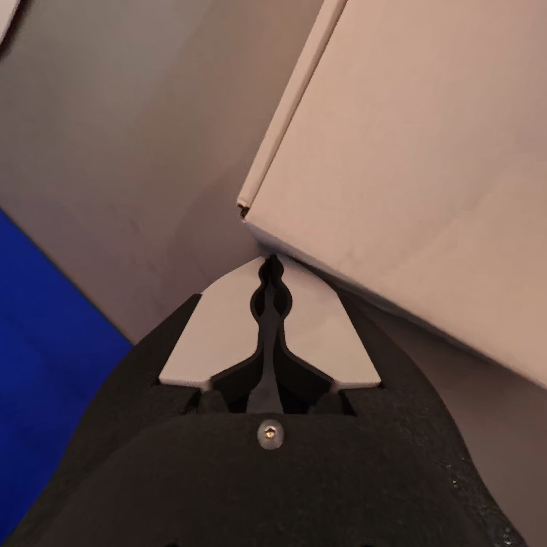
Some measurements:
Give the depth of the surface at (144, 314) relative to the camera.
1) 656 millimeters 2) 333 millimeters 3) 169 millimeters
3
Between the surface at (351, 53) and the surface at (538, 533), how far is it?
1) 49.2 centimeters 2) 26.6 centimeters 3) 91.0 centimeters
2
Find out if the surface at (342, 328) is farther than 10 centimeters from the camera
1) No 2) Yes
1
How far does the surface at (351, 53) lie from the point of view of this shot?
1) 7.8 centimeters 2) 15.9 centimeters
1
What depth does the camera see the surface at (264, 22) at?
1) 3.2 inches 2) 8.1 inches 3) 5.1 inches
3
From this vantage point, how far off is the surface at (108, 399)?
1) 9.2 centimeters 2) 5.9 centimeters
2
